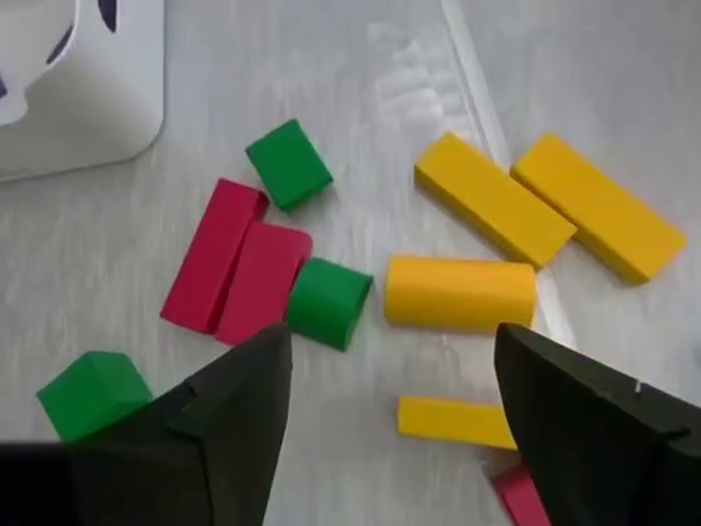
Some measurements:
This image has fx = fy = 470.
With the short yellow block at (x=459, y=292) set to zero depth, point (x=29, y=316) sits at 0.058 m.
Looking through the camera, the green block at (x=327, y=304) is about 0.209 m away.
The 3D distance between the green block at (x=327, y=304) and the short yellow block at (x=459, y=292) comes to 0.057 m.
Along the camera's viewing axis, point (x=51, y=72) is 0.194 m out.
In the depth comparison of point (x=695, y=399) and point (x=158, y=110), the closer one is point (x=695, y=399).
The depth of point (x=288, y=73) is 0.267 m.
